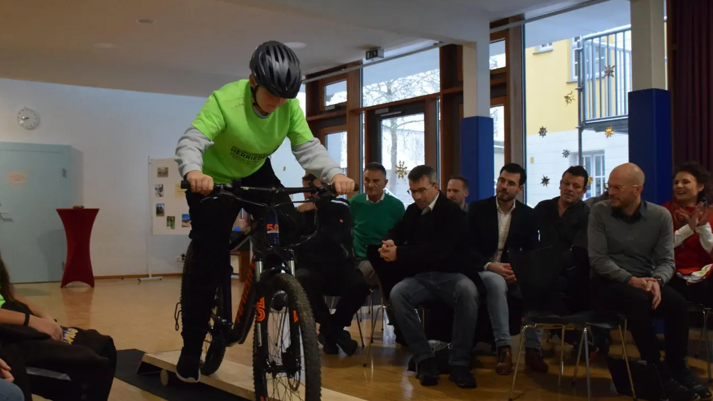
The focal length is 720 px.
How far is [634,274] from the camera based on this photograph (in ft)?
12.1

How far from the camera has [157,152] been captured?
11.4 metres

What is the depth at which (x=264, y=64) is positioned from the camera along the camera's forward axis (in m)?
2.58

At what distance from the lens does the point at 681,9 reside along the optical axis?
20.0 feet

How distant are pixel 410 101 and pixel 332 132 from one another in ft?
5.58

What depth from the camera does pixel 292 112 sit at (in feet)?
9.55

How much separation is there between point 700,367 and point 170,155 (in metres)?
9.02

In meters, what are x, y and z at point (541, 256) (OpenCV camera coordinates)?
(0.93, 0.28, 3.64)

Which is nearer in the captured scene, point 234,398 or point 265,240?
point 265,240

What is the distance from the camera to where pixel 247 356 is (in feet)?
15.0

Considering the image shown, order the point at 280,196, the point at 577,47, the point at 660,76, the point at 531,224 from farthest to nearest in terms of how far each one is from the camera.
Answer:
the point at 577,47, the point at 660,76, the point at 531,224, the point at 280,196

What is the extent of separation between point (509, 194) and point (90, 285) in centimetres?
693

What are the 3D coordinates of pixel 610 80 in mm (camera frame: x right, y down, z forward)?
(2350, -1111, 6701)

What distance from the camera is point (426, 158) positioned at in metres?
8.83

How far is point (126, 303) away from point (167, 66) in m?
3.53

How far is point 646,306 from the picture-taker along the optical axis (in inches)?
136

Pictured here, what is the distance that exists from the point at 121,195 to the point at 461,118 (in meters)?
5.65

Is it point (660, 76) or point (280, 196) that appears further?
point (660, 76)

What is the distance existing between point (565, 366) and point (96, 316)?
421cm

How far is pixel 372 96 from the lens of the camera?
9539mm

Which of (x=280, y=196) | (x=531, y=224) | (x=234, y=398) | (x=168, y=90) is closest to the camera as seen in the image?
(x=280, y=196)

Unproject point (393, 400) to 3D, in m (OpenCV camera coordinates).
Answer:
(0.18, 0.95, 3.45)

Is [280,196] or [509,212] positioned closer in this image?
[280,196]
